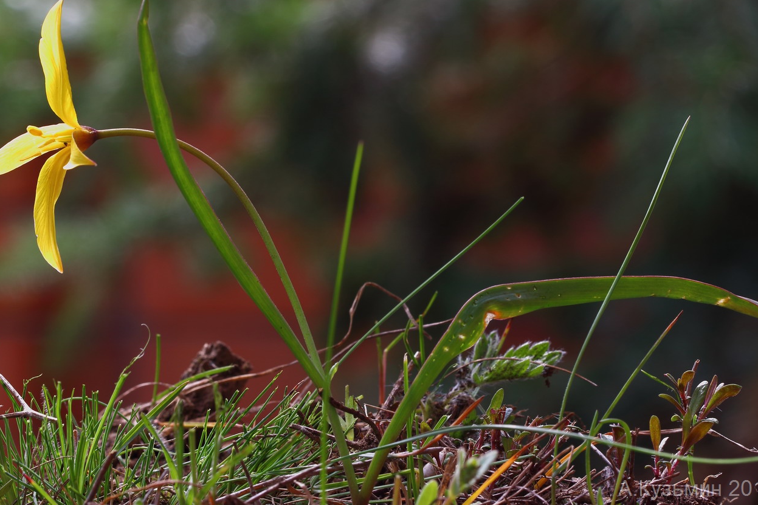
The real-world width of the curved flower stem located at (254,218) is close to 0.002 m.
